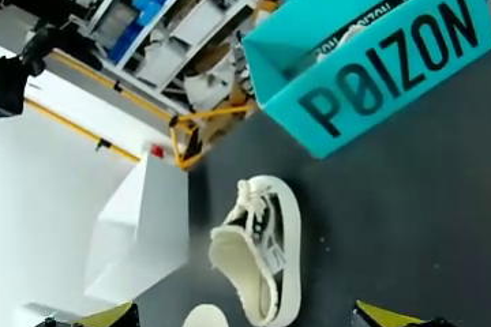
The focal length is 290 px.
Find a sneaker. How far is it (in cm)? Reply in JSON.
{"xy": [255, 245], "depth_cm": 38.2}
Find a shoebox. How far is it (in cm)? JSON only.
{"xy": [329, 87], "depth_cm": 36.2}
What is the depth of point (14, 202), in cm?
141.1
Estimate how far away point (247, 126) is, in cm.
70.1
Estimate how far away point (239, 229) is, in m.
0.39
